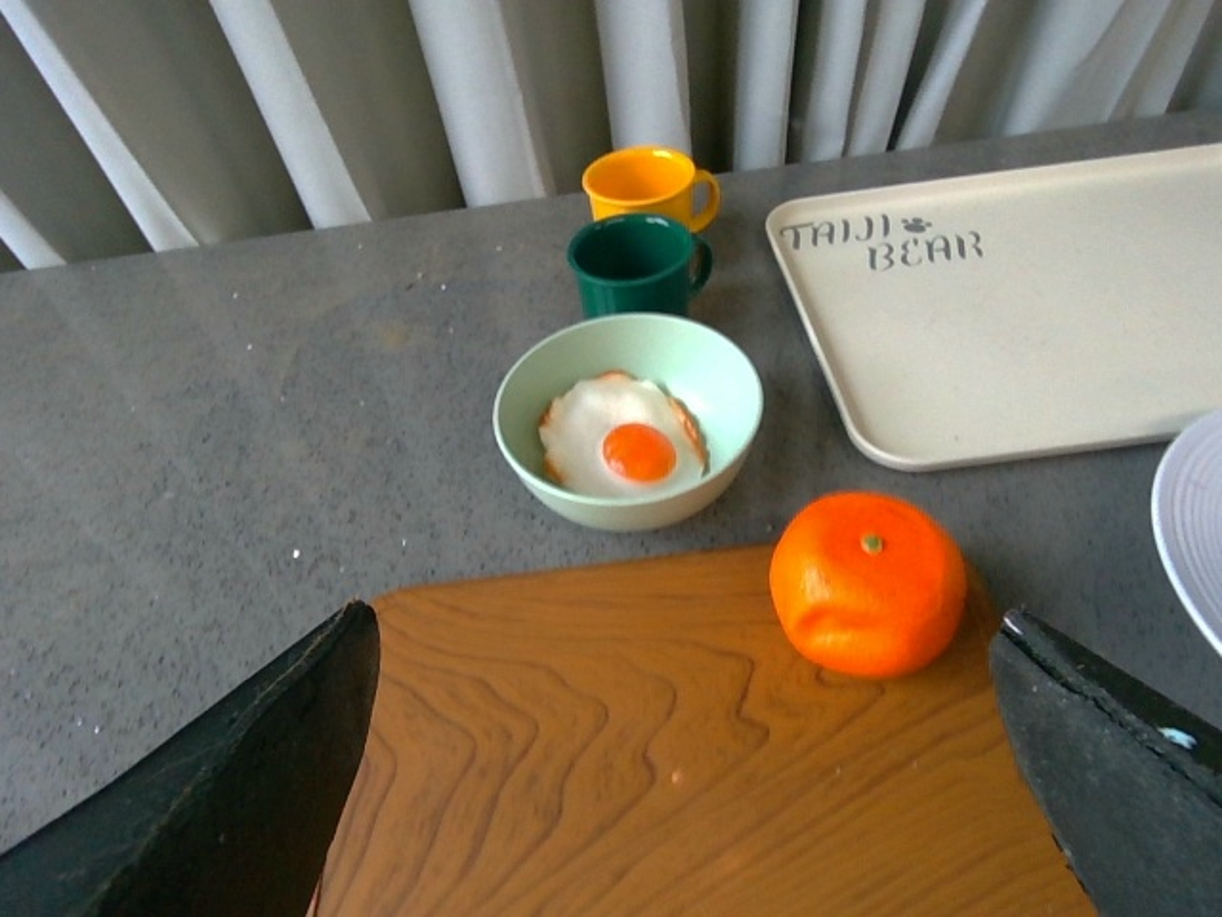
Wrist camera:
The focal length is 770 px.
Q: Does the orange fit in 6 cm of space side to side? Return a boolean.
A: False
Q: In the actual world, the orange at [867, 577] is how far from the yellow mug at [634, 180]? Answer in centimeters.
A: Approximately 36.7 cm
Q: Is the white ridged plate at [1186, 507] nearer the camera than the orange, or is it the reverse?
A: The orange
